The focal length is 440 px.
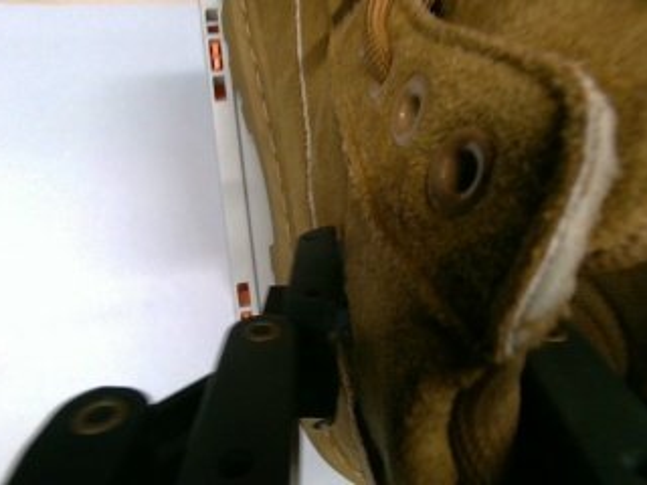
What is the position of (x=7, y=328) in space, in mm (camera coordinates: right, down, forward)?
(-226, 62, 318)

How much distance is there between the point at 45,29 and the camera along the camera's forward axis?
319mm

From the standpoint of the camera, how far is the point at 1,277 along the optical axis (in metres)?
0.317

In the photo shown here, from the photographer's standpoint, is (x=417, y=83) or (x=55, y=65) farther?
(x=55, y=65)

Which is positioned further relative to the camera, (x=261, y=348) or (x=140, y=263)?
(x=140, y=263)

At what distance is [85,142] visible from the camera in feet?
1.066

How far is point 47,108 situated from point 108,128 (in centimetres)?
4.2

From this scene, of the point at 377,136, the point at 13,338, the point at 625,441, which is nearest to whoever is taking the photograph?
the point at 625,441

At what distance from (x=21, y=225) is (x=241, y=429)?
0.336 meters

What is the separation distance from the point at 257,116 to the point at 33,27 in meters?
0.264

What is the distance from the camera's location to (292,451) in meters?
0.054

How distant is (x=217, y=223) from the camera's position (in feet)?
1.130

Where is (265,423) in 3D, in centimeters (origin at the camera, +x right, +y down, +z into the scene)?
(-0.7, 2.3, 5.7)

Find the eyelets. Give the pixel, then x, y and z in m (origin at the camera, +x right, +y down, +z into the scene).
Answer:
(457, 172), at (0.018, -0.009, 0.059)

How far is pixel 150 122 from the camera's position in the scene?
1.093ft

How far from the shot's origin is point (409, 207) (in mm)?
65

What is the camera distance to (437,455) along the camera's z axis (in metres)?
0.060

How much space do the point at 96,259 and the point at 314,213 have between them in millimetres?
262
